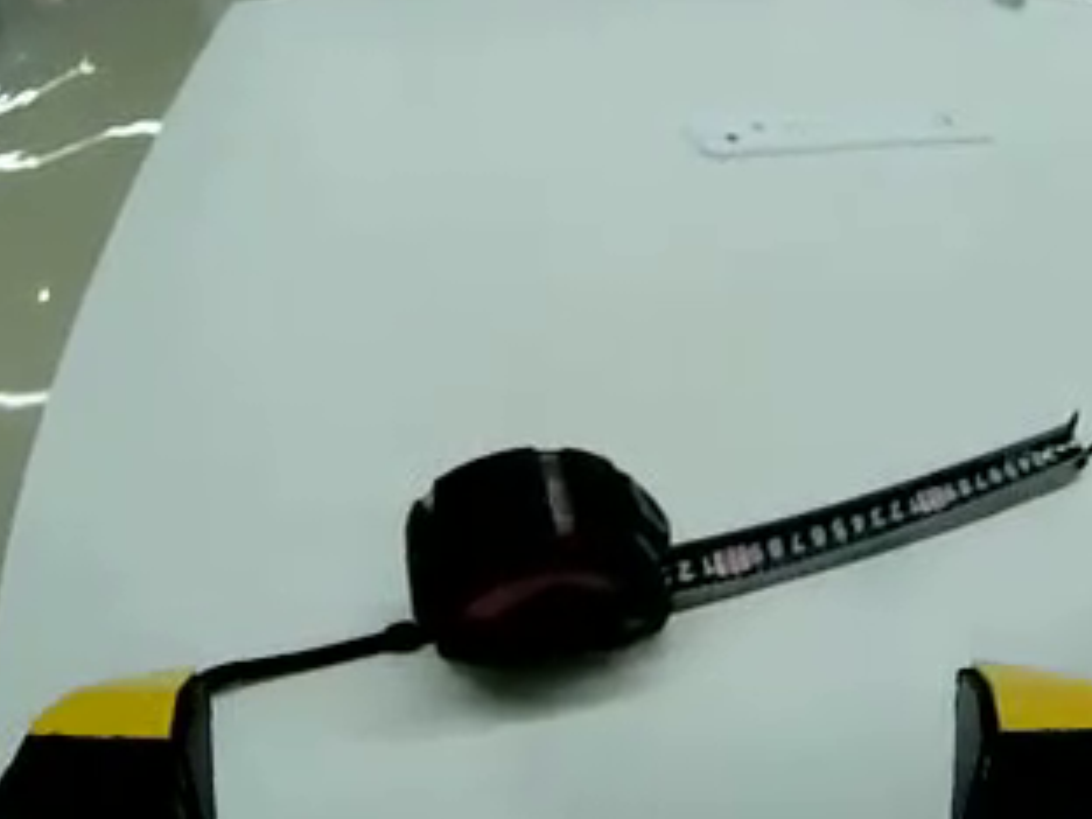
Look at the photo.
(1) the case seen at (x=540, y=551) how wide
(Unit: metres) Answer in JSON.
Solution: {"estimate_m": 0.086}
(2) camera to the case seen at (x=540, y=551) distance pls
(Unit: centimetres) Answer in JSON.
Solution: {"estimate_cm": 20.9}
